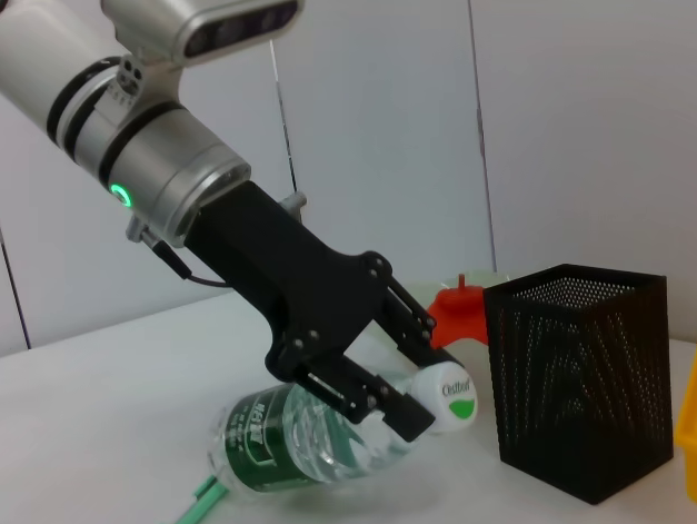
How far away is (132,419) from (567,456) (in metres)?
0.363

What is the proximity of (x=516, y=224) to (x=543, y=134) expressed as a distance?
3.81 inches

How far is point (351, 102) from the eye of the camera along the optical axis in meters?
0.859

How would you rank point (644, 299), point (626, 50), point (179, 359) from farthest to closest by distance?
1. point (179, 359)
2. point (626, 50)
3. point (644, 299)

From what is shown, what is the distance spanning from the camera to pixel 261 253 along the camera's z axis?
306 mm

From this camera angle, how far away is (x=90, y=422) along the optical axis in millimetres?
578

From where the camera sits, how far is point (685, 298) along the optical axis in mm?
549

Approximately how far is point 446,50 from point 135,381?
0.459 meters

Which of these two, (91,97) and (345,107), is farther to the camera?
(345,107)

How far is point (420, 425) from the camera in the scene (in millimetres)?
305

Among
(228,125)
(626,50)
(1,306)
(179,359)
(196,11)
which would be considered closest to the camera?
(196,11)

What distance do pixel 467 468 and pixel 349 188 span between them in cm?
55.0

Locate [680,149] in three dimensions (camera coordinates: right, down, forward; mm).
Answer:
(255, -86, 520)

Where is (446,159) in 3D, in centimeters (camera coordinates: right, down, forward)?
(10.8, -11.3, 74.0)

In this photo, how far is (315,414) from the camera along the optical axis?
33.1cm

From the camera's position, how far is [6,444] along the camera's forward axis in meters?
0.557

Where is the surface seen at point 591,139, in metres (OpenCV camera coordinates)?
(0.209, -0.105, 0.581)

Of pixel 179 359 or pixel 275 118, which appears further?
pixel 275 118

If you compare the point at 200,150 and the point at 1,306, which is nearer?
the point at 200,150

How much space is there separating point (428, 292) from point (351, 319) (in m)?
0.331

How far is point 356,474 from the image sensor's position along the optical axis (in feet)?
1.076

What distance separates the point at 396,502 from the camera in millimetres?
390

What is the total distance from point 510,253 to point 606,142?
0.160 metres
